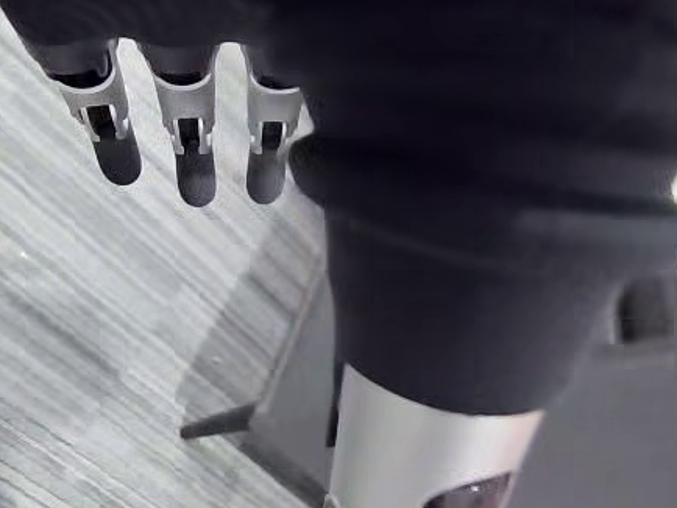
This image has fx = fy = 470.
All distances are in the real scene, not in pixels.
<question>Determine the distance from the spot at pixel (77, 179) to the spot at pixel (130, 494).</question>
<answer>44.8 cm</answer>
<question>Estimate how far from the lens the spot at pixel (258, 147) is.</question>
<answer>16.2 cm</answer>
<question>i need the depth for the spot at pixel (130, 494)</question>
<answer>58.4 cm</answer>
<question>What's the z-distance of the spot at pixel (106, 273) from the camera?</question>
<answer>65.1 cm</answer>
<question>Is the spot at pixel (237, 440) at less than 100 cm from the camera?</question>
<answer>yes</answer>
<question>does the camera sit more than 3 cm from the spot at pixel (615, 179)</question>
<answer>yes</answer>
